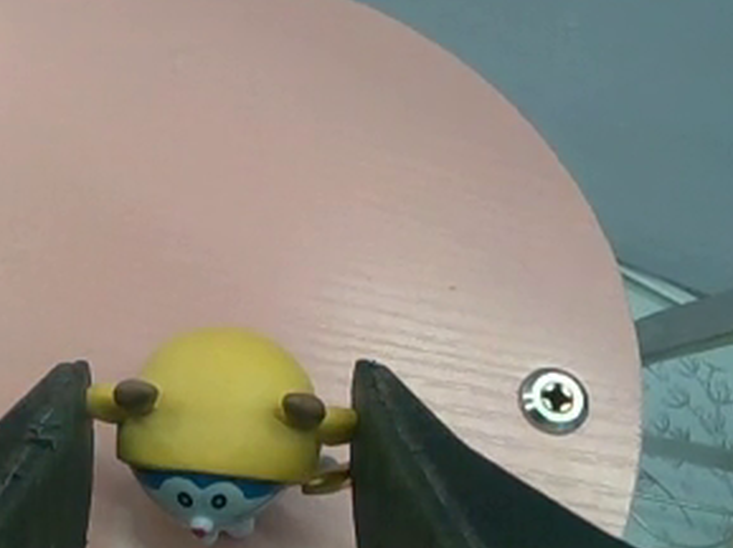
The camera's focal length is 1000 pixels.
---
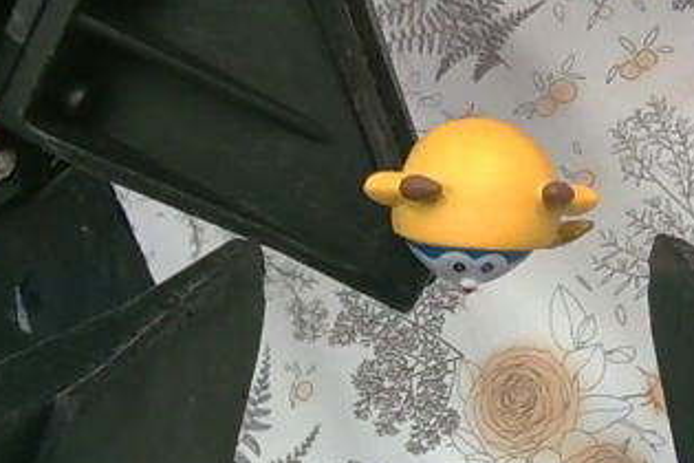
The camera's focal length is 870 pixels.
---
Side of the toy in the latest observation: right.
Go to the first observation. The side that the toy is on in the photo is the left.
